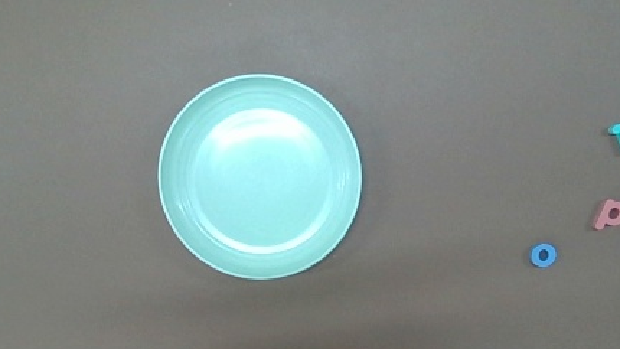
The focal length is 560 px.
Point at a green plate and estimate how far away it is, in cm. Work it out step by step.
Position in the image: (260, 178)
Endpoints: (260, 74), (260, 279)
Span in pixels = 279 - 74 = 205 px
True span: about 19.8 cm
Distance from the camera = focal length * true span / span in pixels = 560 * 19.8 / 205 = 54.1 cm
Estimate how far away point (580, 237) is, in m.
0.57
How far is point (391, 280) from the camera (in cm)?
58.1
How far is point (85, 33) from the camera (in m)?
0.54
